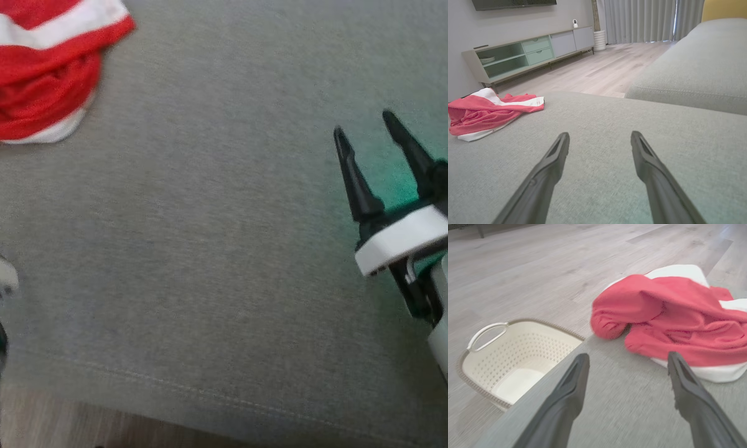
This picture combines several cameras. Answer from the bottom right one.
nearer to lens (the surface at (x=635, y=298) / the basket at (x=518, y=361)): the surface at (x=635, y=298)
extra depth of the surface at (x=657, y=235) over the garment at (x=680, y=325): 62.9 inches
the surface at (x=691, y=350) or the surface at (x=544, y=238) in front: the surface at (x=691, y=350)
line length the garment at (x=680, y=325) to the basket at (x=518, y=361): 22.6 inches
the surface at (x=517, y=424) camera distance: 7.1 inches
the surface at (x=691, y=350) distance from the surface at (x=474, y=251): 62.7 inches
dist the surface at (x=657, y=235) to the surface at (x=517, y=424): 78.7 inches
